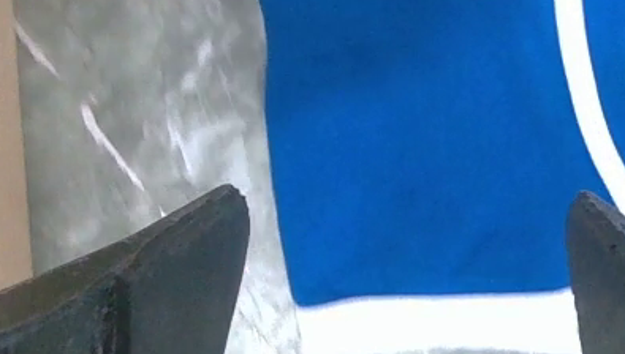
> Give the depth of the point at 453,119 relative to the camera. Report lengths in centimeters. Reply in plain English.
From the lens, the point at 453,119 is about 23.0 cm away.
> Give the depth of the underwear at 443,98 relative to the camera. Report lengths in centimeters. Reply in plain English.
From the lens, the underwear at 443,98 is about 22.8 cm away.
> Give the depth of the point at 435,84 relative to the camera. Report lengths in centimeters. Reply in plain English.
From the lens, the point at 435,84 is about 22.7 cm away.
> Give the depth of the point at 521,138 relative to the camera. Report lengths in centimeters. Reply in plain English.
From the lens, the point at 521,138 is about 23.3 cm away.
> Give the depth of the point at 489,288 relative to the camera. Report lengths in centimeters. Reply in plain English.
From the lens, the point at 489,288 is about 24.2 cm away.
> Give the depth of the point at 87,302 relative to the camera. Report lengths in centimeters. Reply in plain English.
From the lens, the point at 87,302 is about 9.1 cm away.
